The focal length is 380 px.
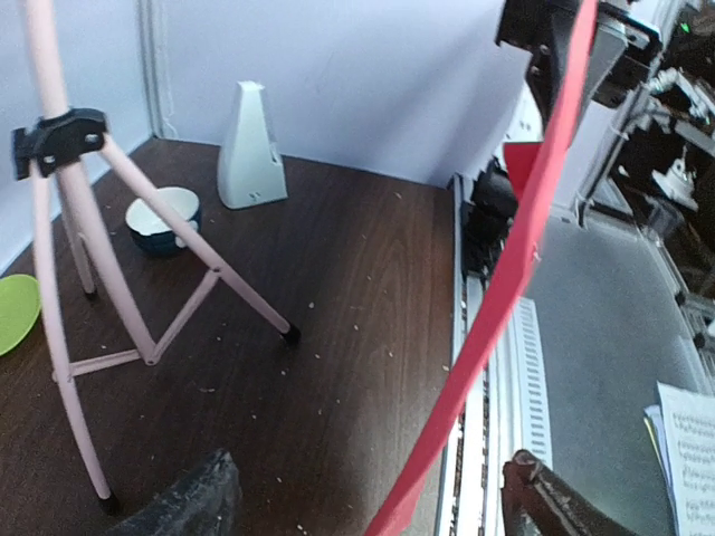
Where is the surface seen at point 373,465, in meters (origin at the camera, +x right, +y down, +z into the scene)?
(0.007, 0.184, 0.343)

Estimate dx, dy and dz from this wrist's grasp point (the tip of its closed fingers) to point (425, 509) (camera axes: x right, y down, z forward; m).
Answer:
(0.055, 0.169, 0.221)

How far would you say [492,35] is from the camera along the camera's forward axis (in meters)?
0.557

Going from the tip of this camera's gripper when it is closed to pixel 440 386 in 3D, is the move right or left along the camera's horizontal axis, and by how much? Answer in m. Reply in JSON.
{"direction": "right", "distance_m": 0.084}

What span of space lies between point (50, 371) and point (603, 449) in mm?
684

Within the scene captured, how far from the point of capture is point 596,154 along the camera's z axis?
658mm

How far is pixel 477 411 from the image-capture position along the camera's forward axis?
39.8cm

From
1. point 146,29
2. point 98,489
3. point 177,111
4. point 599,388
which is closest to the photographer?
point 98,489

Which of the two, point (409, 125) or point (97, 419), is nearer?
point (97, 419)

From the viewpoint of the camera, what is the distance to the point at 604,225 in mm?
748

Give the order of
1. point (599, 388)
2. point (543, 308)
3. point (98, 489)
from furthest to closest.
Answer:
point (543, 308)
point (599, 388)
point (98, 489)

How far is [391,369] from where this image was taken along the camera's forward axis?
16.79 inches

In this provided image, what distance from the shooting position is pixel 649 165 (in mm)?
1068

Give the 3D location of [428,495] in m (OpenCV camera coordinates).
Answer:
(0.060, 0.211, 0.325)

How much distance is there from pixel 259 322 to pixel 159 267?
0.596ft

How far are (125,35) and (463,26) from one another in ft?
2.260

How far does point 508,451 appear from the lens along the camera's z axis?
364 mm

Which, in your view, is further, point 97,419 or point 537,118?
point 537,118

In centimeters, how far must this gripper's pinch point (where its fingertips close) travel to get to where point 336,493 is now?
27.1

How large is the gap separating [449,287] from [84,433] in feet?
1.563

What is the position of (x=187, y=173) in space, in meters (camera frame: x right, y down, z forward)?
(-0.349, -0.206, 0.654)

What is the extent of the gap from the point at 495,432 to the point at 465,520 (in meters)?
0.108

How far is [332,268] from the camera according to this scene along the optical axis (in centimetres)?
52.8

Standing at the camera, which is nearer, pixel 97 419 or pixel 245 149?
pixel 97 419

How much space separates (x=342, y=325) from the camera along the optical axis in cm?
46.0

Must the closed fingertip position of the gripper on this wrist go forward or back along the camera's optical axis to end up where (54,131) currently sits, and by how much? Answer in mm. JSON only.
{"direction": "forward", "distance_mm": 64}

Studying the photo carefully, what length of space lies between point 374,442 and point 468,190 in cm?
55.0
